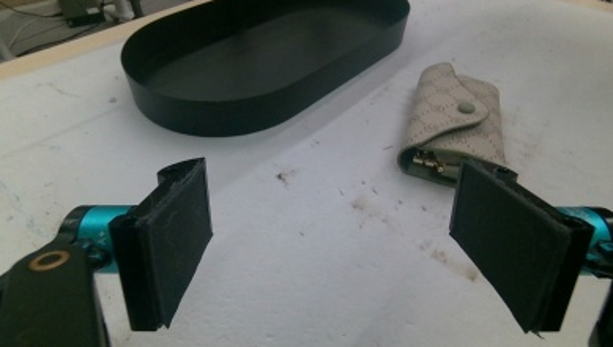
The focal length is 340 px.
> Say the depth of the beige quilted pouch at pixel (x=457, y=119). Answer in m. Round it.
0.22 meters.
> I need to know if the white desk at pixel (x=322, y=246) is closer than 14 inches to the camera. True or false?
True
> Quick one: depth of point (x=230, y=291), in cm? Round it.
Its depth is about 16 centimeters.
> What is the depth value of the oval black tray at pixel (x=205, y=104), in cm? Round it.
22 centimeters or so.
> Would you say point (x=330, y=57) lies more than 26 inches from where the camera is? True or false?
False
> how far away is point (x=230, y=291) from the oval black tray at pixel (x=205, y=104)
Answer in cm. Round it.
Roughly 12 centimeters.
